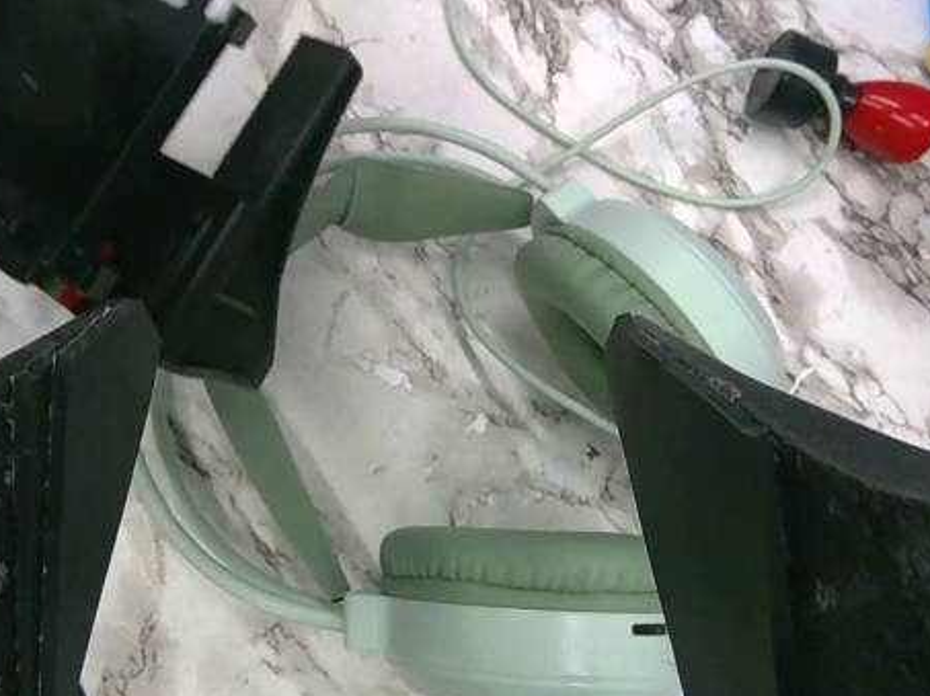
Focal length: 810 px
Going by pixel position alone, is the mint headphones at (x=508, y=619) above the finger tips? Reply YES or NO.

NO

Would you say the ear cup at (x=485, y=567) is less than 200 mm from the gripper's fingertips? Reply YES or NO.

YES

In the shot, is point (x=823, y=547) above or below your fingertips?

below

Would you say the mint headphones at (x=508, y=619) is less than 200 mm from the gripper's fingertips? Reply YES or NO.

YES

